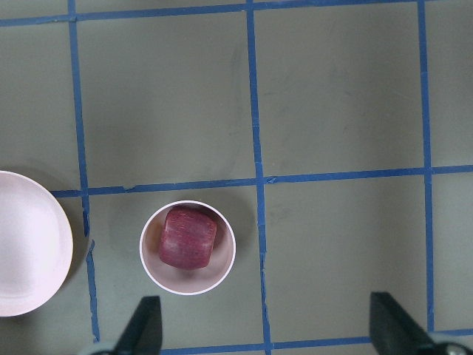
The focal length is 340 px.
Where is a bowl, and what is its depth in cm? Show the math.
Position in the image: (179, 281)
Endpoints: (187, 200), (187, 294)
Apparent span = 294 - 200 = 94 px
Real span: about 12.1 cm
Depth = focal length * real span / apparent span = 340 * 12.1 / 94 = 43.8 cm
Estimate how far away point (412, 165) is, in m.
0.481
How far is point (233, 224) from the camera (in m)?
0.486
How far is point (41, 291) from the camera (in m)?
0.471
